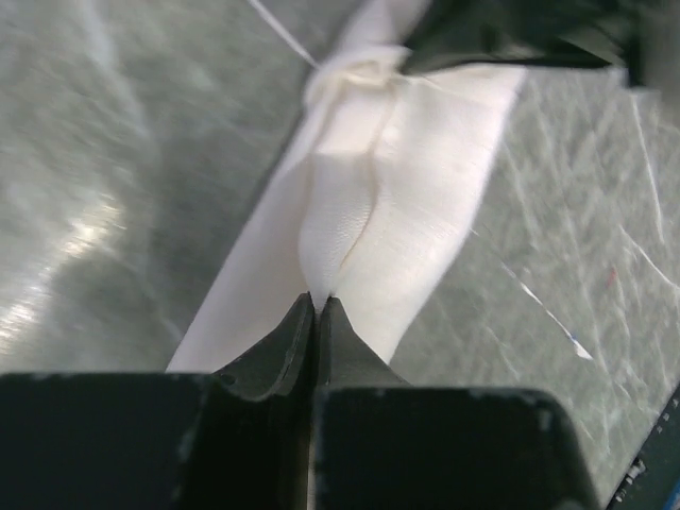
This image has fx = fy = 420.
- less depth (the spot at pixel (x=86, y=16) vs the spot at pixel (x=377, y=78)): The spot at pixel (x=86, y=16)
- distance from the spot at pixel (x=168, y=185) to the spot at pixel (x=646, y=392): 0.350 meters
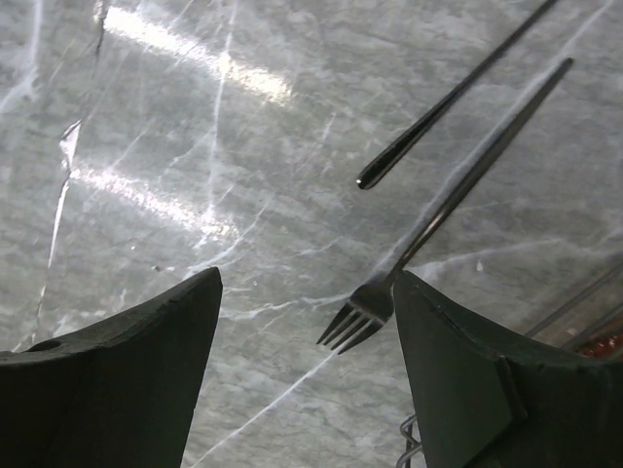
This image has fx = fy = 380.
- less depth (the spot at pixel (x=367, y=418) vs the spot at pixel (x=369, y=305)): The spot at pixel (x=369, y=305)
- distance from the spot at pixel (x=319, y=135) to the spot at pixel (x=247, y=301): 0.117 meters
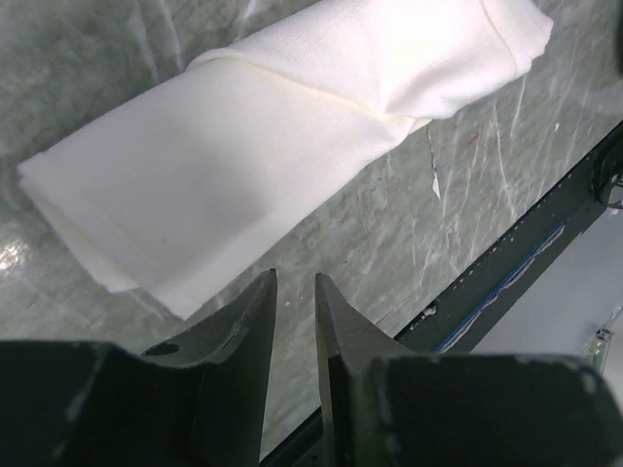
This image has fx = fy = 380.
- less depth (the spot at pixel (x=112, y=50) vs the spot at pixel (x=333, y=163)): The spot at pixel (x=112, y=50)
- distance from the spot at pixel (x=112, y=50) to the spot at pixel (x=417, y=26): 0.146 meters
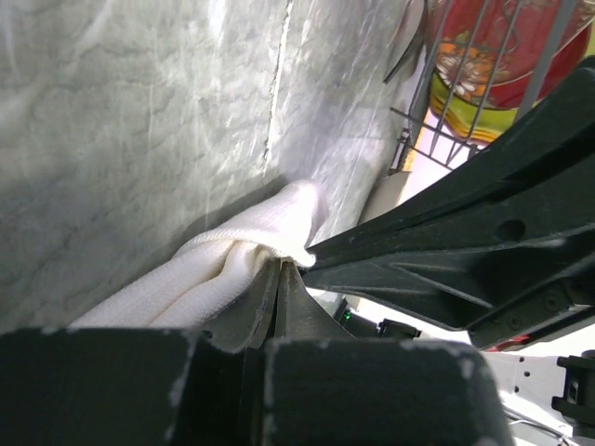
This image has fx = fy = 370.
- less depth (the spot at pixel (x=431, y=63) vs the spot at pixel (x=402, y=182)): The spot at pixel (x=431, y=63)
- distance from the spot at pixel (x=402, y=182) to the spot at pixel (x=424, y=283): 0.319 meters
